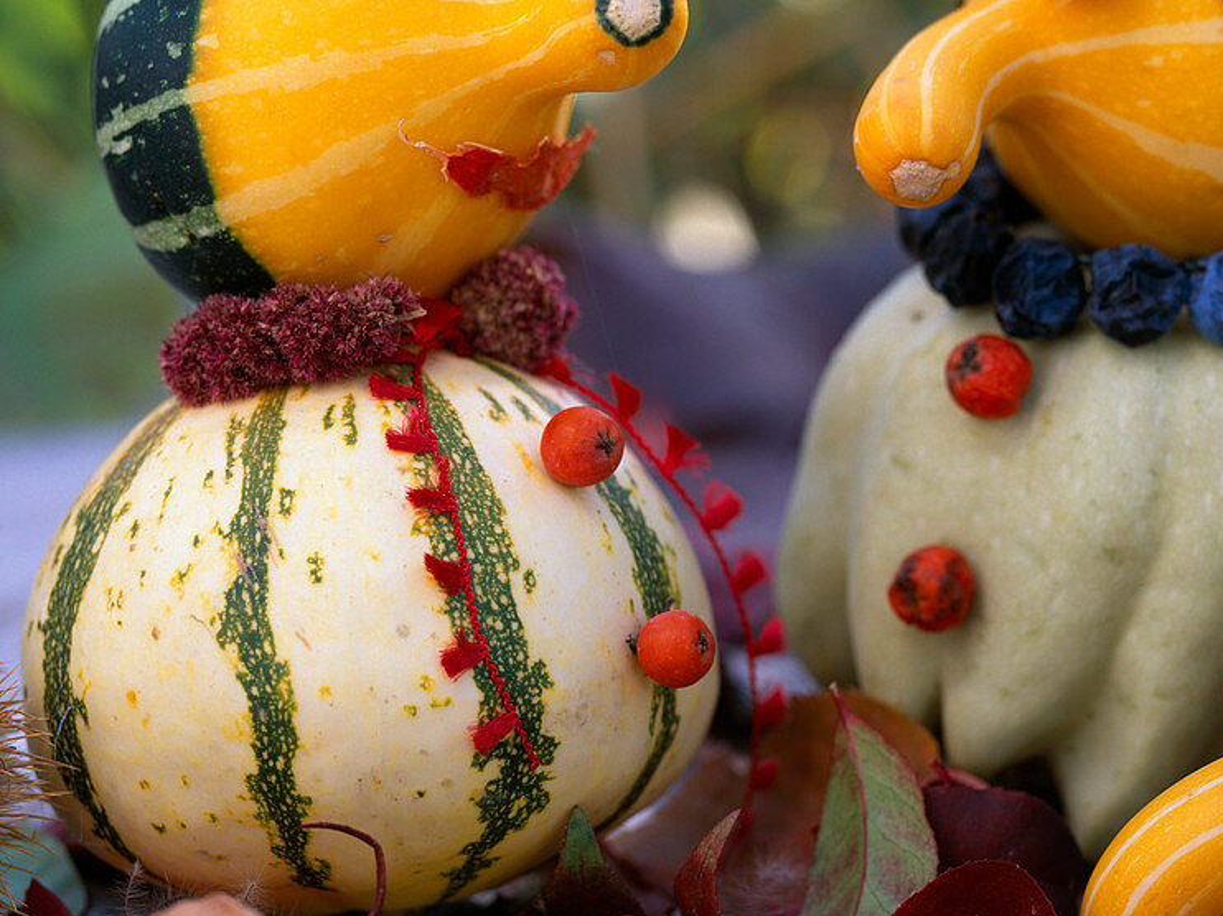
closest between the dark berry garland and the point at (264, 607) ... The point at (264, 607).
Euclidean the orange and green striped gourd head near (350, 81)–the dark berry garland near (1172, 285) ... 140 mm.
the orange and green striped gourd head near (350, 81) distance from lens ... 368 mm.
